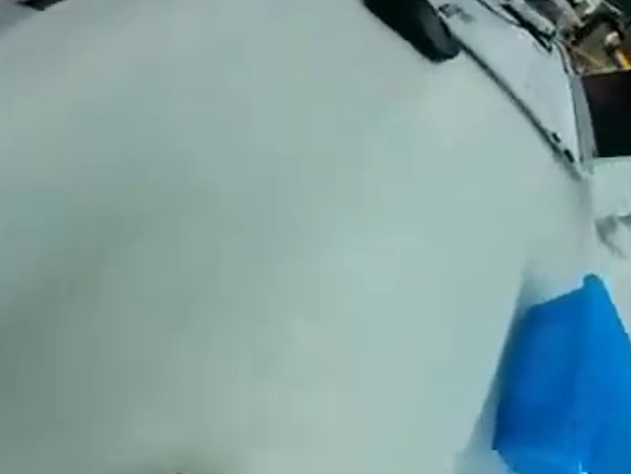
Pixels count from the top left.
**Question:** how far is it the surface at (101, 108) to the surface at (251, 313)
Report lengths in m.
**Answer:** ~0.120 metres

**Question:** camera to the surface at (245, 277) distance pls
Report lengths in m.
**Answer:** ~0.153 metres

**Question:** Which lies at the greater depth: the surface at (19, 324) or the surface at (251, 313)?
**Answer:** The surface at (251, 313)

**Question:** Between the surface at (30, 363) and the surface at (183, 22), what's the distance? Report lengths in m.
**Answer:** ~0.208 metres

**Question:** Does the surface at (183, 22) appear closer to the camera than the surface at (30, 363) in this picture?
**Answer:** No

